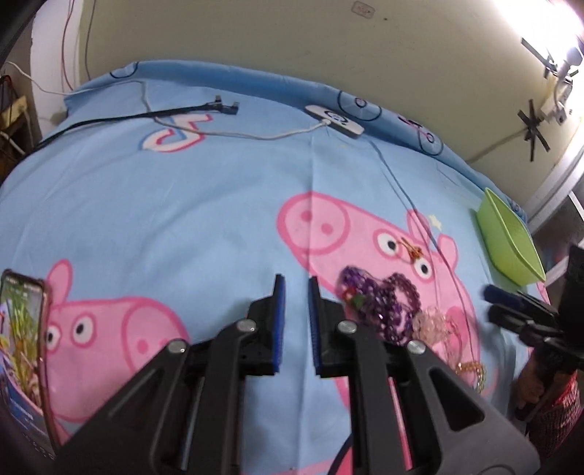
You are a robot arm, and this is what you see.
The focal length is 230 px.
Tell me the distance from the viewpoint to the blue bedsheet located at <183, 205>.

15.5 cm

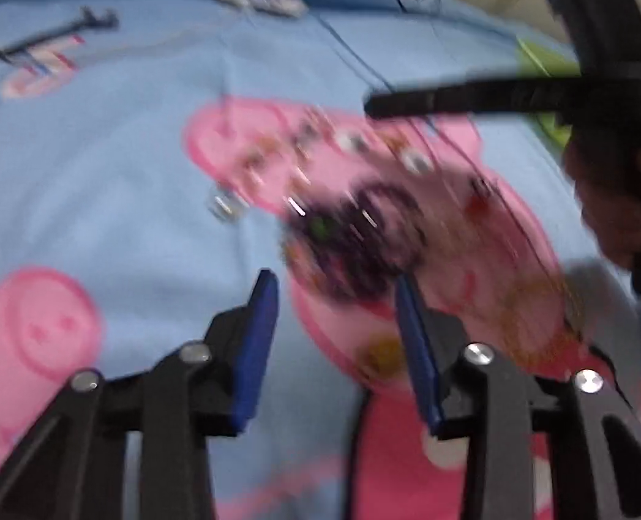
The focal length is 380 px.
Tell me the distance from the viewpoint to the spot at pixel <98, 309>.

13.7 cm

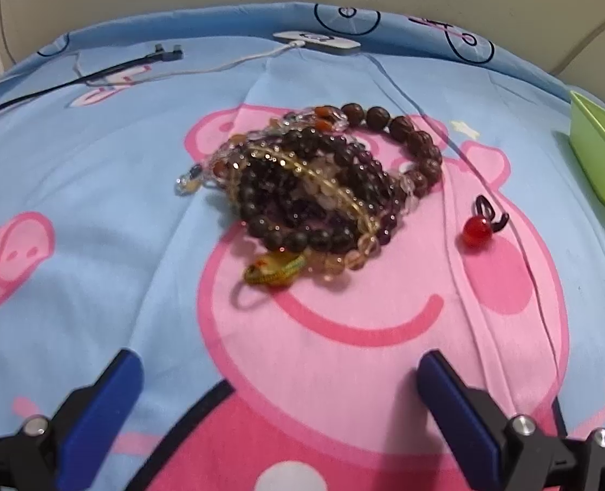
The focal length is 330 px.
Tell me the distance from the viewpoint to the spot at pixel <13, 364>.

9.3 cm

